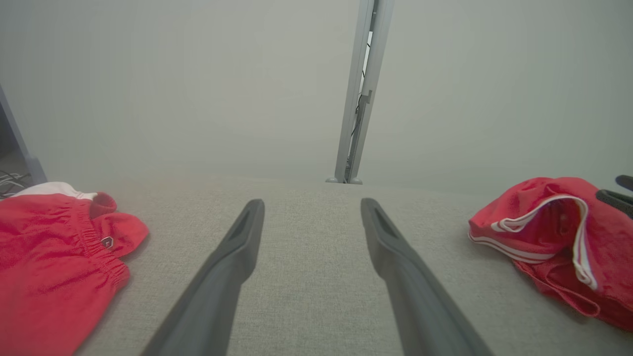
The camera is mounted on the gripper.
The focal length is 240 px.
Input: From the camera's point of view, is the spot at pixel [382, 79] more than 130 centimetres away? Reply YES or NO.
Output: NO
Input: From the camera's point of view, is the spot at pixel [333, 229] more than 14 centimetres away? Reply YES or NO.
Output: YES
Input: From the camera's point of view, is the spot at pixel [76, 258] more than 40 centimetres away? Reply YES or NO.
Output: NO
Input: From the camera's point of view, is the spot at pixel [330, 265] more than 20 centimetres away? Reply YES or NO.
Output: YES
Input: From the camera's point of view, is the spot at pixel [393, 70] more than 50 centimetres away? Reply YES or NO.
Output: YES
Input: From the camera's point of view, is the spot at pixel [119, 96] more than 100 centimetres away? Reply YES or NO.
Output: NO
